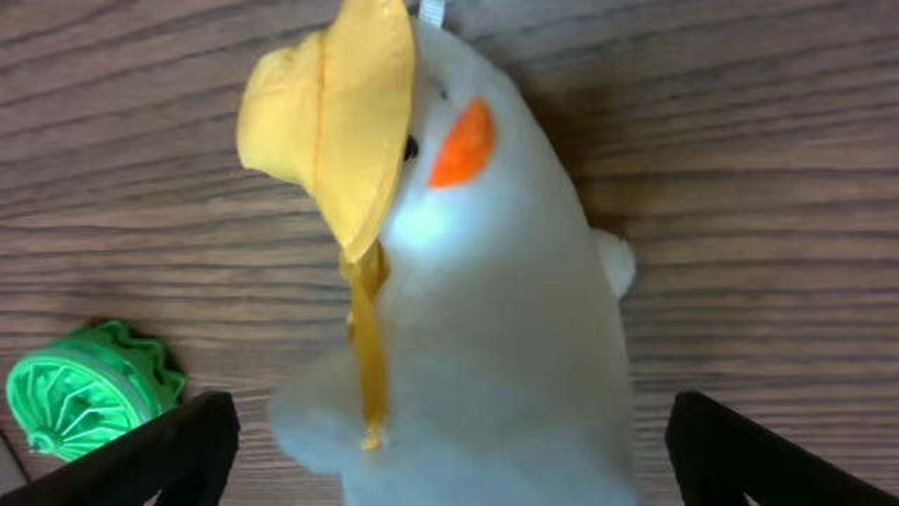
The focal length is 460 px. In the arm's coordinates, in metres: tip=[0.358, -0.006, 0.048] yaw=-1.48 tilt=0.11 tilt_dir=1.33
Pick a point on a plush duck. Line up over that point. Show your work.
Plush duck: pixel (478, 253)
Going straight down, the gripper lands at: (444, 418)
Gap right in the picture ≈ 0.005 m
Gap up in the picture ≈ 0.036 m
Picture right, in the arm's axes = (cos(yaw), sin(yaw)) = (cos(-1.48), sin(-1.48)) = (0.091, -0.996)
Picture up, in the arm's axes = (-sin(yaw), cos(yaw)) = (0.996, 0.091)
Move = gap right × picture right + gap up × picture up = 0.005 × (0.091, -0.996) + 0.036 × (0.996, 0.091) = (0.036, -0.002) m
Target = tip + move = (0.358, -0.006) + (0.036, -0.002) = (0.394, -0.008) m
Distance to move = √(0.036² + (-0.002)²) = 0.036 m
Lined up to begin with (within 0.02 m)? 0.036 ≥ 0.02, so no
